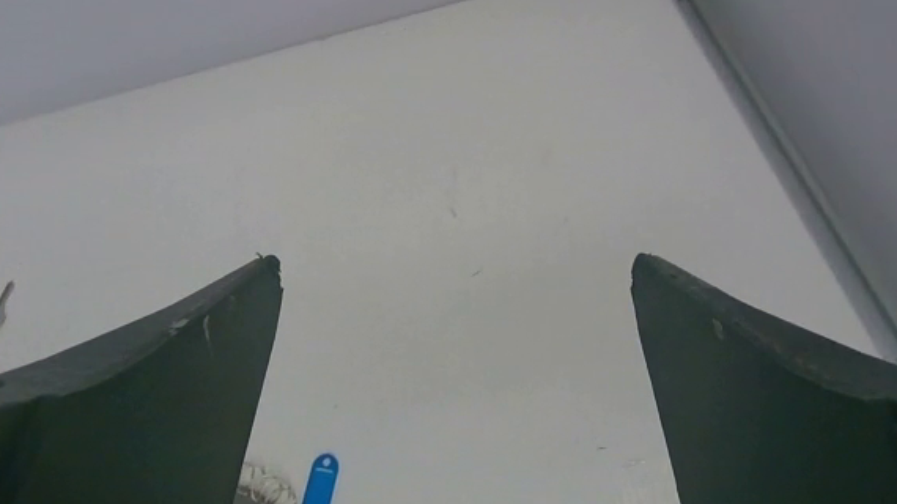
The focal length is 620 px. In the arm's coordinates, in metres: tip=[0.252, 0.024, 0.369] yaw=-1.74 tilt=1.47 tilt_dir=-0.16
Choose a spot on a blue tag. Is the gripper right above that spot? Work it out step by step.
Blue tag: pixel (323, 476)
Going straight down, the gripper lands at: (536, 488)
Offset right in the picture ≈ -0.162 m
Offset up in the picture ≈ 0.012 m
Picture right, in the arm's axes = (cos(yaw), sin(yaw)) = (cos(-1.74), sin(-1.74)) = (-0.168, -0.986)
Picture up, in the arm's axes = (-sin(yaw), cos(yaw)) = (0.986, -0.168)
Move = offset right × picture right + offset up × picture up = -0.162 × (-0.168, -0.986) + 0.012 × (0.986, -0.168) = (0.039, 0.158) m
Goal = tip + move = (0.252, 0.024) + (0.039, 0.158) = (0.291, 0.182) m
Length of the move = √(0.039² + 0.158²) = 0.163 m
Lined up (within 0.02 m)? 0.163 ≥ 0.02, so no
